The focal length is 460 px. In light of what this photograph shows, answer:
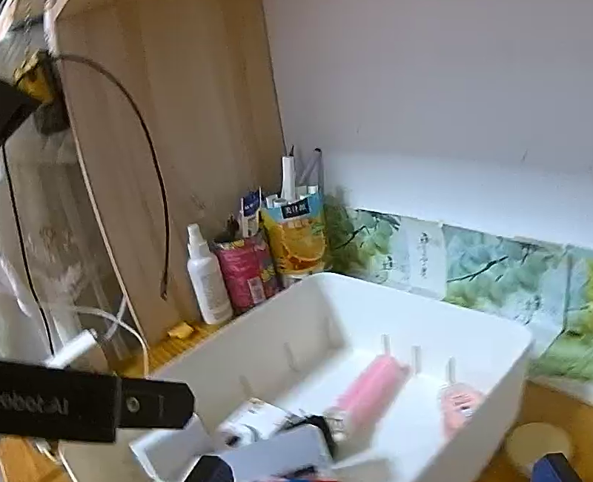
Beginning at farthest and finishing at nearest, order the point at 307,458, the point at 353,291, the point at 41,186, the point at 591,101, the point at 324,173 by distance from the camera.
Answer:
1. the point at 324,173
2. the point at 41,186
3. the point at 353,291
4. the point at 591,101
5. the point at 307,458

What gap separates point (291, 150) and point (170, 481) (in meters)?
0.478

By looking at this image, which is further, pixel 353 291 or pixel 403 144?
pixel 403 144

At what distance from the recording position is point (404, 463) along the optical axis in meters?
0.318

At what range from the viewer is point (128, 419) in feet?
0.458

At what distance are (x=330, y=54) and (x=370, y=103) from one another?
0.091 meters

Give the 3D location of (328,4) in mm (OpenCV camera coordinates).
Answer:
(25, -305, 529)

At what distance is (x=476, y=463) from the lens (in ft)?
0.874

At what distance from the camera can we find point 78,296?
57.7 cm

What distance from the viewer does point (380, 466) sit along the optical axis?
320 mm

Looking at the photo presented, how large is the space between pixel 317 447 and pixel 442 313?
6.35 inches

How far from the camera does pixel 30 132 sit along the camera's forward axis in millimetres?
517

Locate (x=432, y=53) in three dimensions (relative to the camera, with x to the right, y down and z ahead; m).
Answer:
(0.133, -0.207, 0.448)

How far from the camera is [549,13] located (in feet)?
1.100

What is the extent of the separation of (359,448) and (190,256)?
1.116 ft

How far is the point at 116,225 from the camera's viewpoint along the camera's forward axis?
54.1 centimetres

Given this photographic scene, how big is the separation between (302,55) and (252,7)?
0.114 metres

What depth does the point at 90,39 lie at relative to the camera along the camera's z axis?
0.473 metres

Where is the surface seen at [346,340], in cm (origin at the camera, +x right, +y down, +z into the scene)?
(5.3, 10.7, 48.0)

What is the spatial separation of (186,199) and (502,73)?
40.7 centimetres

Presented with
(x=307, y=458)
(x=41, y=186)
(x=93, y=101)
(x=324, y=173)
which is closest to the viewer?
(x=307, y=458)

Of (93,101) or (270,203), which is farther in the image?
(270,203)

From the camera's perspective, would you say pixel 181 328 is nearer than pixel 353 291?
No
